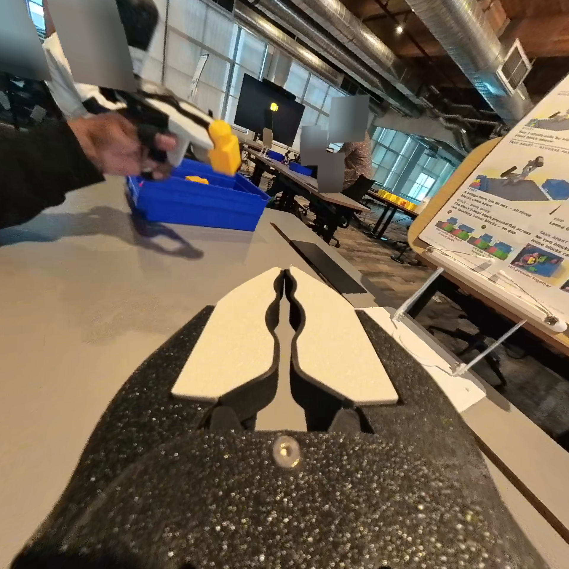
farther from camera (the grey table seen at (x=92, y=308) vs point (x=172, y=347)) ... the grey table seen at (x=92, y=308)
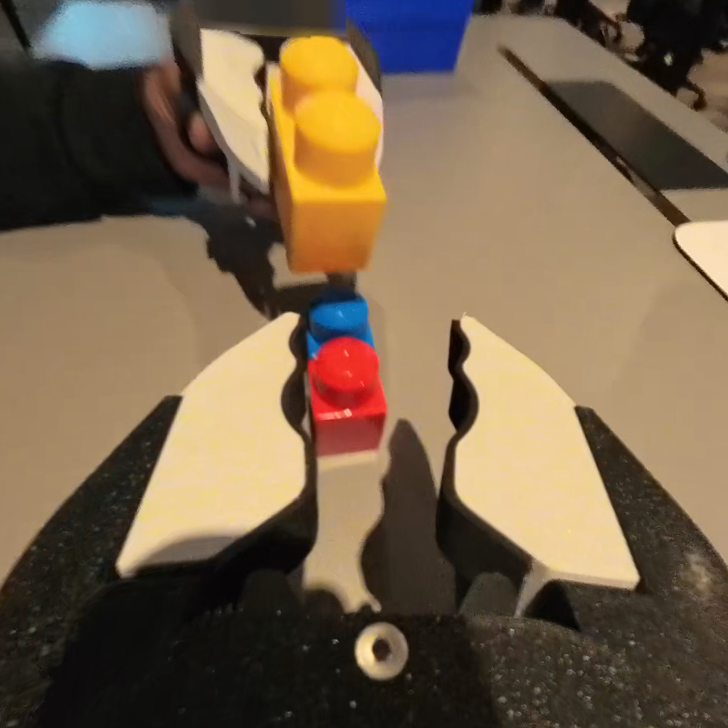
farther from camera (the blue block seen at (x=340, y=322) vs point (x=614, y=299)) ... point (x=614, y=299)
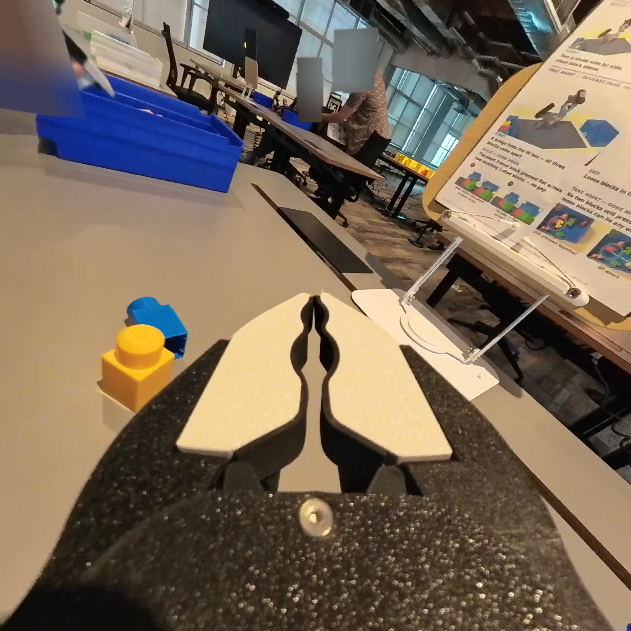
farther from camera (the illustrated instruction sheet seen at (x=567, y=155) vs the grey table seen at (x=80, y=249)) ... the illustrated instruction sheet
